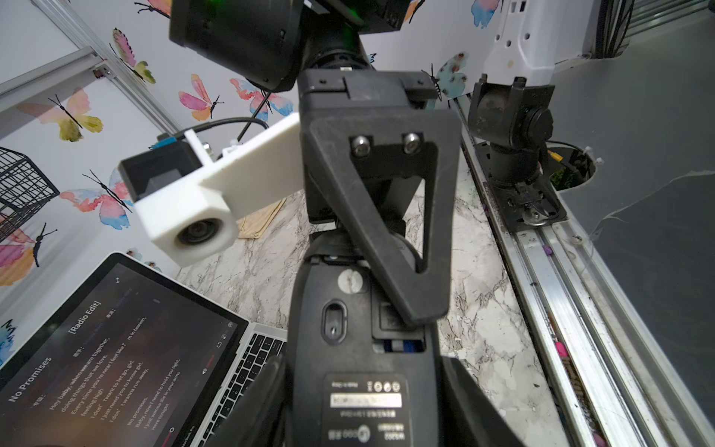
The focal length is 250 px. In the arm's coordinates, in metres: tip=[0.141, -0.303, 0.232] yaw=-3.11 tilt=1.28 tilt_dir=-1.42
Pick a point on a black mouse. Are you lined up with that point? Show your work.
Black mouse: at (333, 302)
Where the gripper would land if it went straight down: (361, 369)
Offset right in the picture ≈ 0.001 m
Offset up in the picture ≈ 0.012 m
Picture right, in the arm's axes = (cos(yaw), sin(yaw)) = (cos(-3.11), sin(-3.11)) = (-1.000, -0.032)
Picture up, in the arm's axes = (-sin(yaw), cos(yaw)) = (0.032, -1.000)
Move = offset right × picture right + offset up × picture up = 0.001 × (-1.000, -0.032) + 0.012 × (0.032, -1.000) = (-0.001, -0.012) m
Target = tip + move = (0.141, -0.303) + (-0.001, -0.012) = (0.140, -0.315) m
Length of the move = √((-0.001)² + (-0.012)²) = 0.012 m
Lined up (within 0.02 m)? 0.012 < 0.02, so yes
